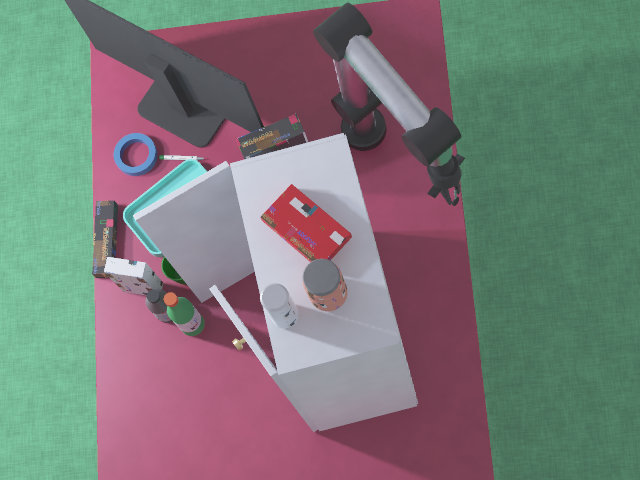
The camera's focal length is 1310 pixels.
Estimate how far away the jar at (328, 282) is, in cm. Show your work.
Real span ≈ 7.3 cm
Endpoints: (307, 293), (342, 276)
Span in pixels = sqrt((342 - 307)^2 + (293 - 276)^2) = 39 px
Distance = focal length * real span / span in pixels = 1310 * 7.3 / 39 = 245.2 cm
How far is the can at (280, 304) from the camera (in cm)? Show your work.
Real span ≈ 4.9 cm
Endpoints: (267, 312), (291, 299)
Span in pixels = sqrt((291 - 267)^2 + (312 - 299)^2) = 27 px
Distance = focal length * real span / span in pixels = 1310 * 4.9 / 27 = 237.7 cm
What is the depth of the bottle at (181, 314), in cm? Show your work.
Real span ≈ 5.5 cm
Endpoints: (174, 321), (192, 305)
Span in pixels = sqrt((192 - 174)^2 + (321 - 305)^2) = 24 px
Distance = focal length * real span / span in pixels = 1310 * 5.5 / 24 = 300.2 cm
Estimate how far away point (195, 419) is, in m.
3.09
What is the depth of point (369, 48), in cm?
271.4
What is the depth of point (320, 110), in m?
3.30
